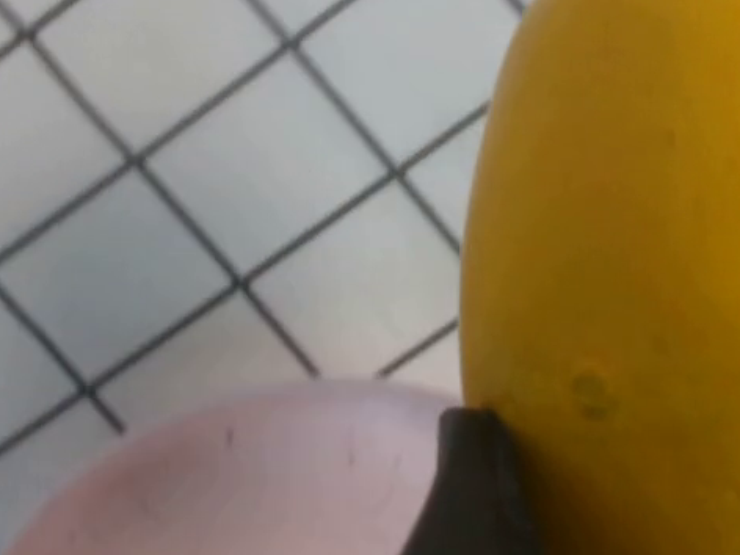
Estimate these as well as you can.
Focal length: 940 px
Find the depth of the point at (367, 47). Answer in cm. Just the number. 21.8
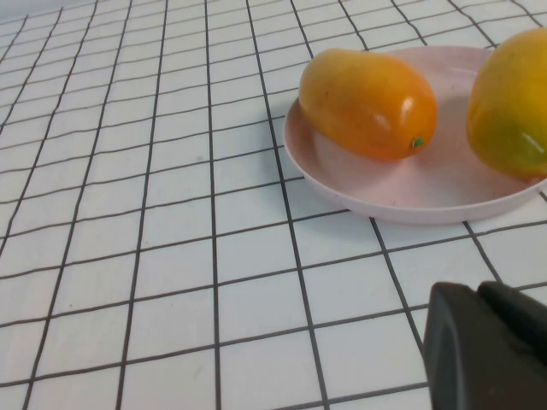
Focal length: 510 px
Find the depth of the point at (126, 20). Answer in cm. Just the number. 60.5
